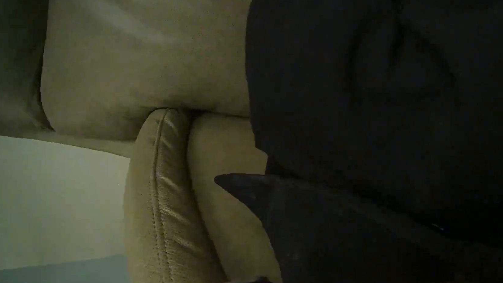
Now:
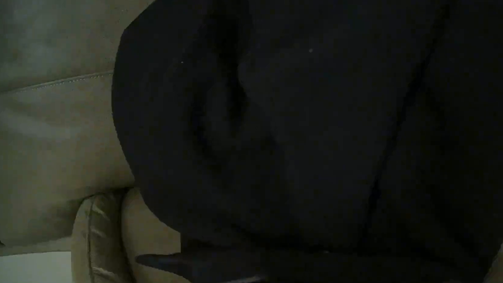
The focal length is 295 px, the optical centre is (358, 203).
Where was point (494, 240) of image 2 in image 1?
out of view
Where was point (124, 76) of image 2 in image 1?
out of view
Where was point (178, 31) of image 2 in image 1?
out of view
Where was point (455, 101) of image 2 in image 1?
out of view
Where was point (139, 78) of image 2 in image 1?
out of view
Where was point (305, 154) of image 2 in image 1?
[485, 117]
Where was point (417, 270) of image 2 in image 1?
out of view
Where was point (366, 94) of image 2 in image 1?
out of view
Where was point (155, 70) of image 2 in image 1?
out of view
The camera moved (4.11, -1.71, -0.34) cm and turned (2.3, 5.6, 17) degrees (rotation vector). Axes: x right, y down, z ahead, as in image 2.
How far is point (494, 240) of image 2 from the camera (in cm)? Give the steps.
Same point in image 1: out of view, so can't triangulate
Depth ≈ 10.2 cm
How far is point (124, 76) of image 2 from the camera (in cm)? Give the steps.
Same point in image 1: out of view, so can't triangulate
Depth ≈ 14.0 cm
